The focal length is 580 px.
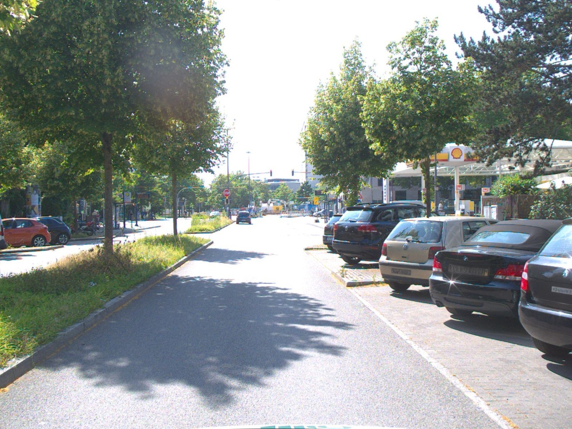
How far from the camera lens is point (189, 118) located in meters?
14.2

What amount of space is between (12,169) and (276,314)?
19.7m

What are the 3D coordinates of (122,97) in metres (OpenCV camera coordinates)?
(-3.44, -2.34, 12.04)

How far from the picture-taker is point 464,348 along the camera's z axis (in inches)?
264

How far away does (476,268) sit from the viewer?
766cm

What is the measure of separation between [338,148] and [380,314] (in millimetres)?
16222

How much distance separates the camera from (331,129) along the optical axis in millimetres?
23603

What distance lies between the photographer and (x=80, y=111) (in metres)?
12.7

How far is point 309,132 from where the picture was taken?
82.4 feet

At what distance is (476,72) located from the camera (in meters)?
14.2

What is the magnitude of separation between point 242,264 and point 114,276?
5.93m

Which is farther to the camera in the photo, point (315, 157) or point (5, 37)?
point (315, 157)

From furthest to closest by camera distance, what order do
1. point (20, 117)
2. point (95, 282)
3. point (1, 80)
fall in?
point (20, 117)
point (1, 80)
point (95, 282)

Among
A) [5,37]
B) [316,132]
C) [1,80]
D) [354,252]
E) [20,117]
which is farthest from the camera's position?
[316,132]

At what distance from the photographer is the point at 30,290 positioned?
942cm

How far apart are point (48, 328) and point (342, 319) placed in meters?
3.93

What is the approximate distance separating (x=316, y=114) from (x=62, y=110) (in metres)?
14.6

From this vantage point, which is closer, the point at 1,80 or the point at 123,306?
the point at 123,306

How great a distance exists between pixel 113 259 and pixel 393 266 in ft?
20.3

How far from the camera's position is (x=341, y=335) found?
24.1 ft

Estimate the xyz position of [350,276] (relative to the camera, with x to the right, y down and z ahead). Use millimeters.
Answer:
(1394, 1295, 12581)

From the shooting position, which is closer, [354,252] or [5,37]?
[5,37]

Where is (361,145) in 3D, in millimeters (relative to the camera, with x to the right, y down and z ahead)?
(3167, -2743, 24111)
